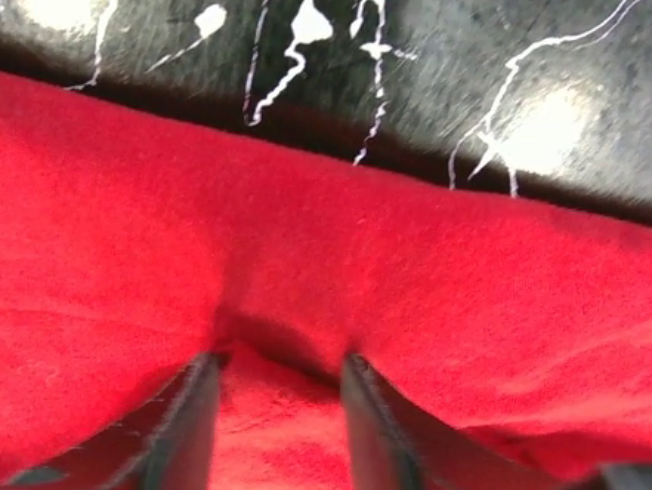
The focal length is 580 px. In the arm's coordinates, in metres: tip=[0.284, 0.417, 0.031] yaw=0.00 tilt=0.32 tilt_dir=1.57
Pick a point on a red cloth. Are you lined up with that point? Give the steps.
Red cloth: at (28, 247)
Going straight down, the gripper lands at: (278, 353)
Error right in the image ~ -0.057 m
Error up in the image ~ 0.034 m
Image right, in the arm's axes = (cos(yaw), sin(yaw)) = (cos(0.00), sin(0.00)) = (1.000, 0.000)
Image up, in the arm's axes = (-sin(yaw), cos(yaw)) = (0.000, 1.000)
Move = error right * image right + error up * image up = -0.057 * (1.000, 0.000) + 0.034 * (0.000, 1.000) = (-0.057, 0.034) m
Target = tip + move = (0.284, 0.417) + (-0.057, 0.034) = (0.227, 0.451) m
Length of the move = sqrt((-0.057)**2 + 0.034**2) = 0.066 m
Lined up (within 0.02 m)? 0.066 >= 0.02, so no
